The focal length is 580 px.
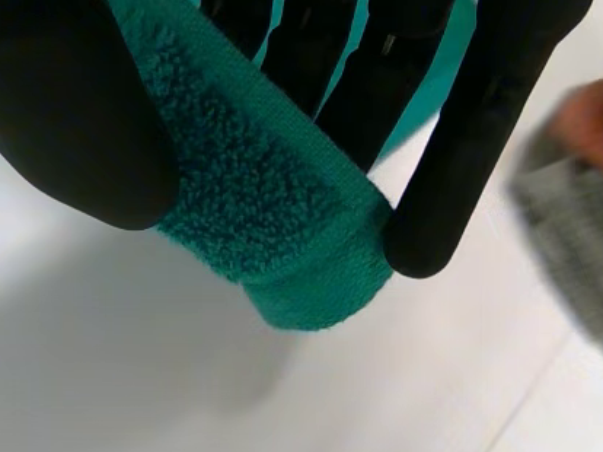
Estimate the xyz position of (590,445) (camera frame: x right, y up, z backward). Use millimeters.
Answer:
(148, -113, -304)

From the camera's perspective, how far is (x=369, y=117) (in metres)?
0.14

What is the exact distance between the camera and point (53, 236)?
7.94 inches

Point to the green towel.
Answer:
(264, 204)

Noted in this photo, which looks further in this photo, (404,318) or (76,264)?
(404,318)

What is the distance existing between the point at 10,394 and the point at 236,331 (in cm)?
8.6

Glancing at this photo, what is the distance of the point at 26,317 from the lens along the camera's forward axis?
185 mm

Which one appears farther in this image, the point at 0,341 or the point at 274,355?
the point at 274,355

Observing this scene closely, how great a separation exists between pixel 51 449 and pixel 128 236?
8.2cm

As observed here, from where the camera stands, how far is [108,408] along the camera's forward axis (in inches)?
7.39

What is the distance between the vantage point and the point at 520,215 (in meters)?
0.33

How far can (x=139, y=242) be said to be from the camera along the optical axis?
8.60 inches

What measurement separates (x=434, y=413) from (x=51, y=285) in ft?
0.57

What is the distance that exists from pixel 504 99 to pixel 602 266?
0.22 m

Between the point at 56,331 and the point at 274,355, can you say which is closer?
the point at 56,331

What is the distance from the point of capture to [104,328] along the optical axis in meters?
0.20

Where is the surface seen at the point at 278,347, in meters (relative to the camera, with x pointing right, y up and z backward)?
(-0.009, -0.049, -0.232)

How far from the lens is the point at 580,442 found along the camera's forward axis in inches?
11.82
